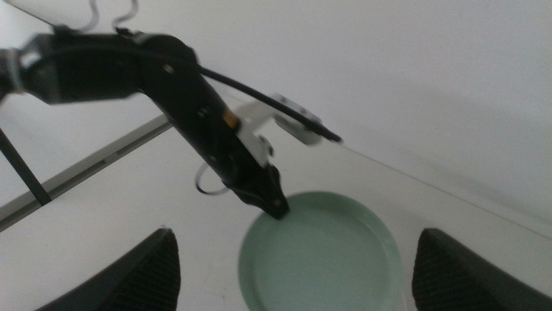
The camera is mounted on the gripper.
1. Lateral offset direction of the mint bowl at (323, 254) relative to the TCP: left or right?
right
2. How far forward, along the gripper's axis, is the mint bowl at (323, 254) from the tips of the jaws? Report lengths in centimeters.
30.4 centimetres
